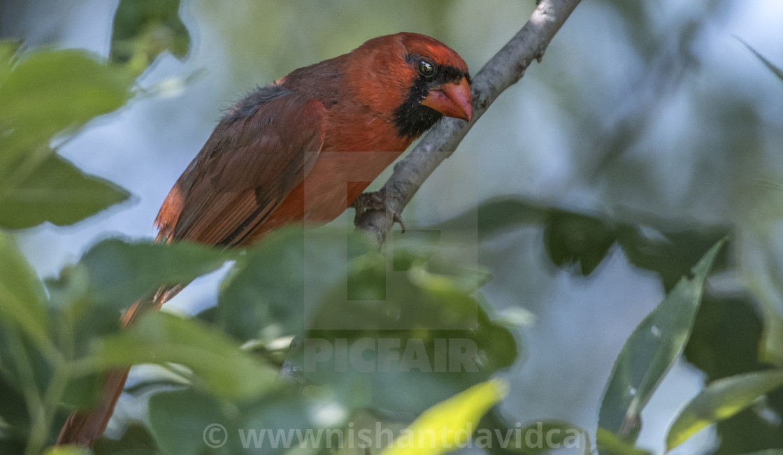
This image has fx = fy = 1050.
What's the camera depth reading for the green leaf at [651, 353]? approx. 38.4 cm
